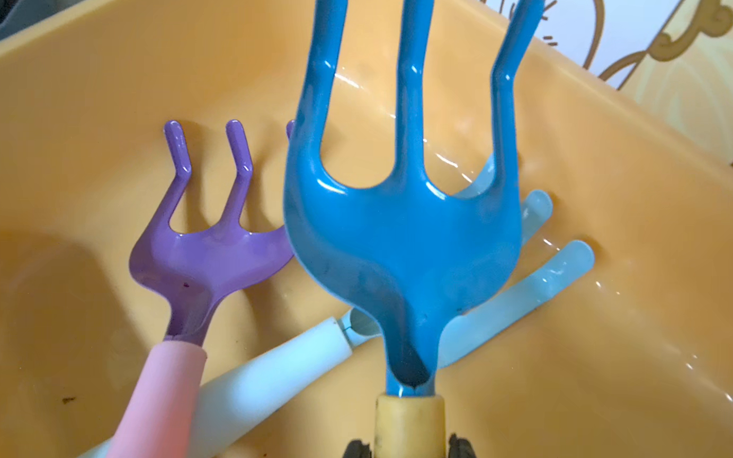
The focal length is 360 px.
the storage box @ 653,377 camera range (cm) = 14.0
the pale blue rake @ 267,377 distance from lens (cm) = 13.5
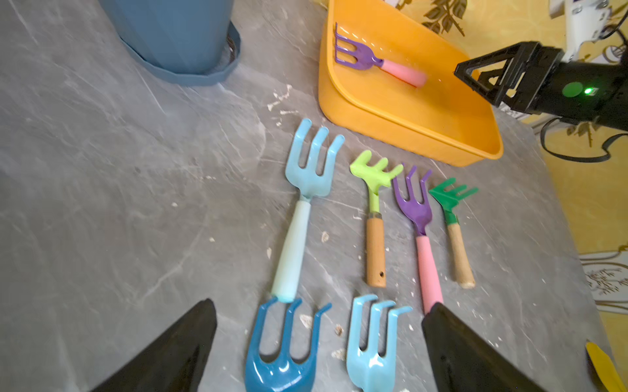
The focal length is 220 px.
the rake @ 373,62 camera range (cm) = 41.3
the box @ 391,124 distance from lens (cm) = 30.8
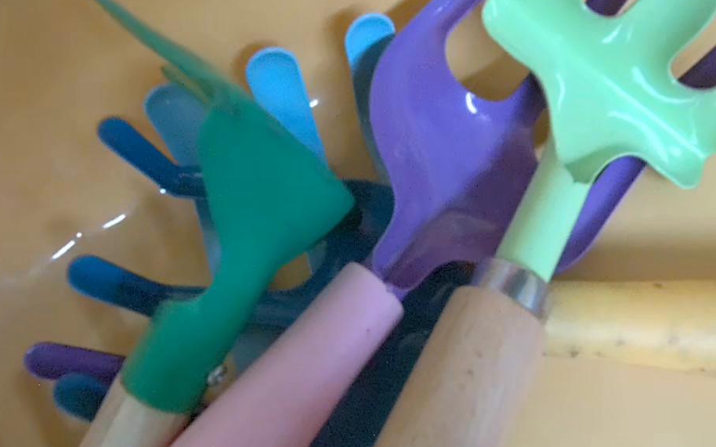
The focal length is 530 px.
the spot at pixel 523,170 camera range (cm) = 13.3
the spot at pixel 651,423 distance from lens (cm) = 12.9
